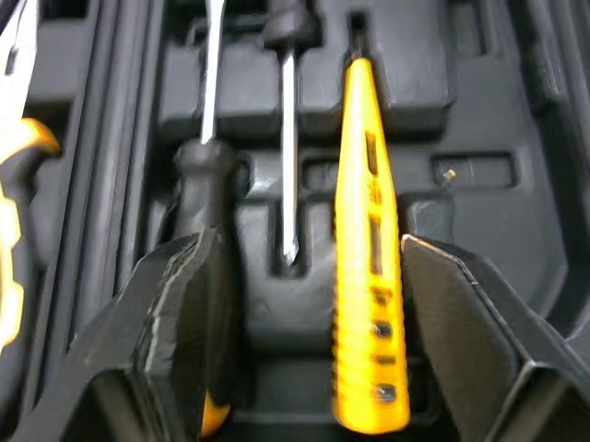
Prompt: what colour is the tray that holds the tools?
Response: black or very dark grey

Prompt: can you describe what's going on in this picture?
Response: a gripper is reaching over a black moulded tool tray. there are screwdrivers with metal shafts in the tray, and a long yellow tool with slots along it sits between the fingers. part of another yellow and black tool shows at the left edge.

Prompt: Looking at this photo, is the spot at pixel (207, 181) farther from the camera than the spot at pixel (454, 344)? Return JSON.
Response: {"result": true}

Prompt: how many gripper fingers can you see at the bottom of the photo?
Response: there are two gripper fingers.

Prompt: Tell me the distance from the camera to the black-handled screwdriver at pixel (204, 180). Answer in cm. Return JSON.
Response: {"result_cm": 10.6}

